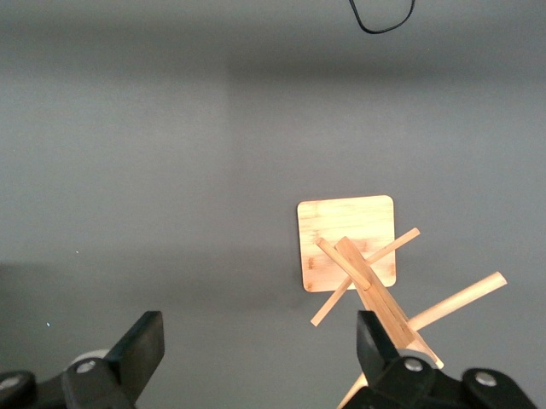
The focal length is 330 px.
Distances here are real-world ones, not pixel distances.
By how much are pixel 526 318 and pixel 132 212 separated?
72.4 centimetres

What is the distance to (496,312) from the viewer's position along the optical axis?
0.581 metres

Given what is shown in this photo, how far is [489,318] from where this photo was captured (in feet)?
1.913

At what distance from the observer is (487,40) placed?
525 millimetres

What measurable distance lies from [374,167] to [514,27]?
12.11 inches

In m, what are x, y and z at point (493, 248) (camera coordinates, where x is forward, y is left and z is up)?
(0.567, -0.378, -0.074)

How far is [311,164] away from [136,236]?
337 millimetres

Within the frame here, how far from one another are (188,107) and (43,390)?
1.685 ft

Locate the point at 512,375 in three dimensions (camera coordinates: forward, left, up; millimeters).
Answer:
(594, -430, -308)

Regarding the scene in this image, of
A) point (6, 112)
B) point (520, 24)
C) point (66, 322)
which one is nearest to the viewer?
point (520, 24)

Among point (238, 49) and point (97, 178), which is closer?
point (238, 49)

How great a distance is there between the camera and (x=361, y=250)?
0.565 meters

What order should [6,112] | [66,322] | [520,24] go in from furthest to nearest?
[66,322], [6,112], [520,24]

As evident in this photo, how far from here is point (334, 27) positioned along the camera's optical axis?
0.532 metres

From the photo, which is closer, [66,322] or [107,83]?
[107,83]

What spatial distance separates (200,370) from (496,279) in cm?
55.0

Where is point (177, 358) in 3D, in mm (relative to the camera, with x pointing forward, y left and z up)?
(616, 183, -287)

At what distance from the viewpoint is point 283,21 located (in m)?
0.534

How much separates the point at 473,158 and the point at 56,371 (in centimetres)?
85.5

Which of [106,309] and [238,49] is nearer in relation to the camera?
[238,49]

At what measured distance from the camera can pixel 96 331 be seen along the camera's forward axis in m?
0.615

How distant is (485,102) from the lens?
0.537 metres

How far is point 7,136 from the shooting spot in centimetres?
57.6
